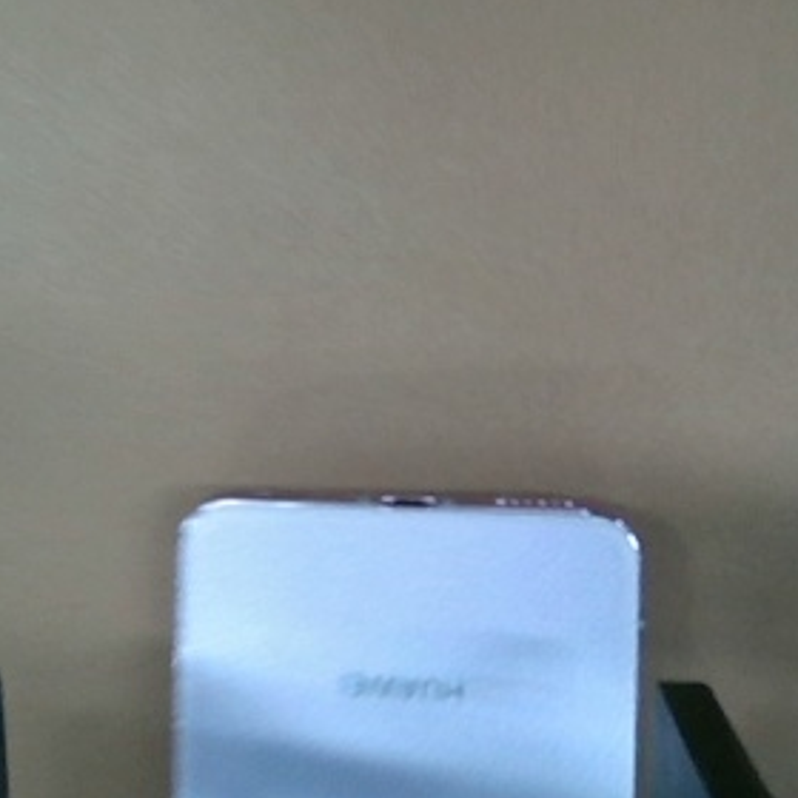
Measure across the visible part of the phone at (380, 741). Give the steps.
Physical size ≈ 7.5 cm
Endpoints: (178, 741), (634, 741)
Size in pixels = 634 − 178 = 456 px
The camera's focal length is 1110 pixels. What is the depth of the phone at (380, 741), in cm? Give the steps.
Distance = focal length × physical size / size in pixels = 1110 × 7.5 / 456 = 18.3 cm
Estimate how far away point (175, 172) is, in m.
0.20
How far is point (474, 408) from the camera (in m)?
0.20
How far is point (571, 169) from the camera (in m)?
0.20
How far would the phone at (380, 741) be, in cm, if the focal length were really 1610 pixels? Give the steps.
Distance = focal length × physical size / size in pixels = 1610 × 7.5 / 456 = 26.5 cm
